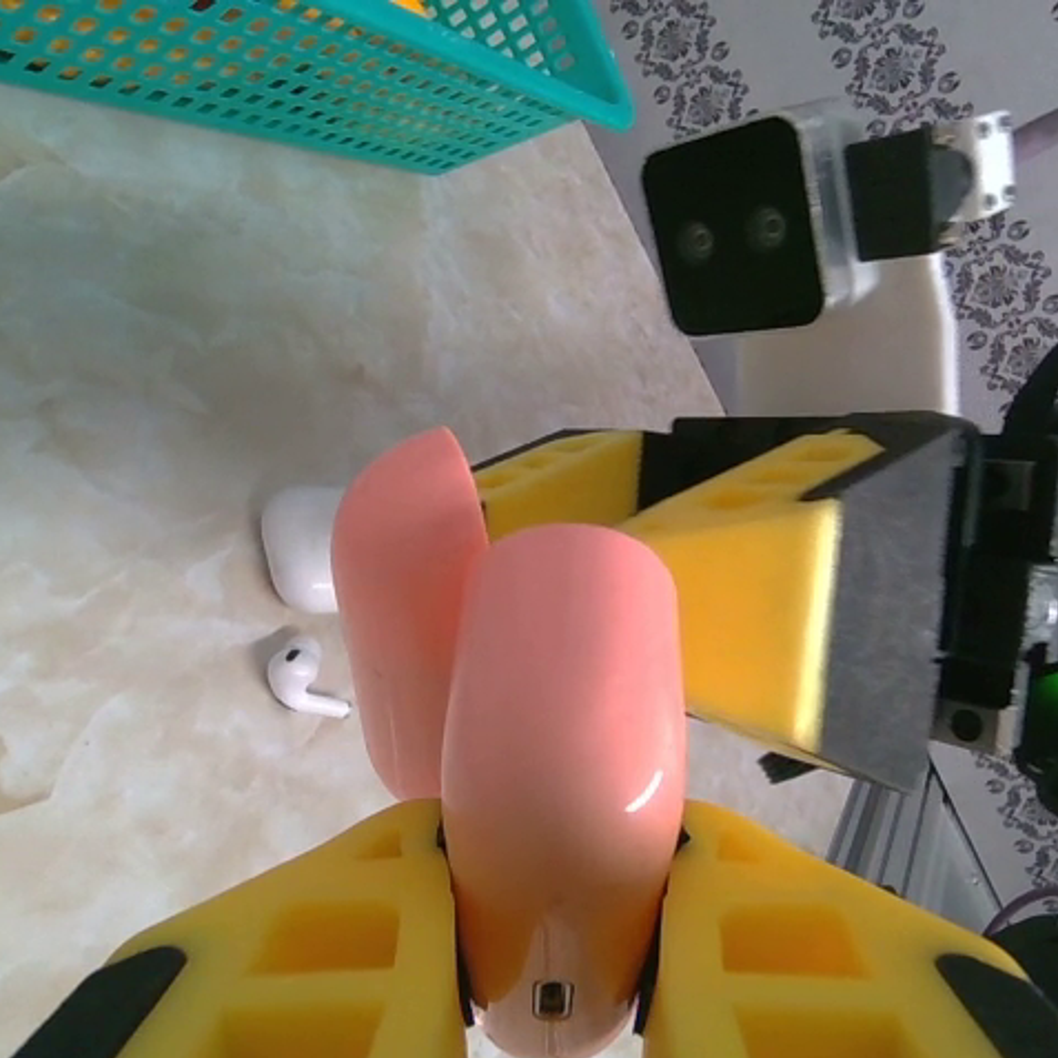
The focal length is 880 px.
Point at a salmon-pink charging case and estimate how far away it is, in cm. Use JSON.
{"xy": [562, 733], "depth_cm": 6.6}
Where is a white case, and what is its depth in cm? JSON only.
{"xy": [300, 548], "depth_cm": 28.6}
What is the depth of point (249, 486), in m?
0.301
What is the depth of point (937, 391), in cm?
18.1
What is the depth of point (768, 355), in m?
0.198
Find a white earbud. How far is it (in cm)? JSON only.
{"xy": [307, 677], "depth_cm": 27.6}
